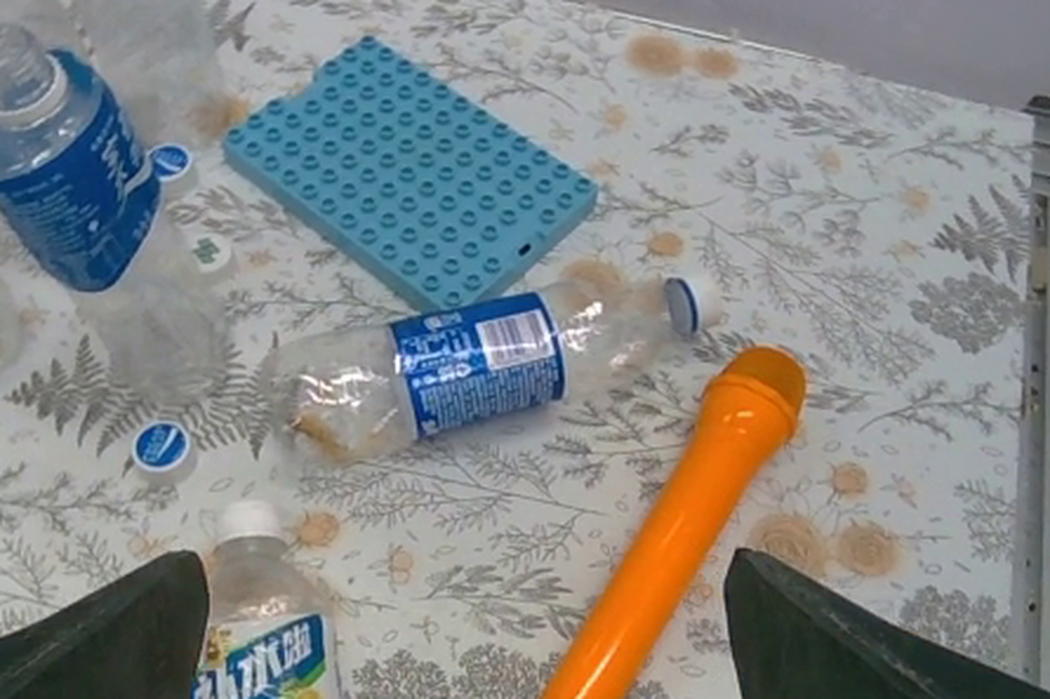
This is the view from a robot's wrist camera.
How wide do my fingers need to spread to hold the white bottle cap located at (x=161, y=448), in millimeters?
31 mm
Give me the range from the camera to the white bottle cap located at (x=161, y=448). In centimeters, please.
45.8 cm
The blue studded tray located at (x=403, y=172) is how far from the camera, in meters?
0.539 m
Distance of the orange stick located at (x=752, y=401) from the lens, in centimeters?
44.6 cm
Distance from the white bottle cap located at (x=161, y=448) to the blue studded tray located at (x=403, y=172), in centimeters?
21.3 cm
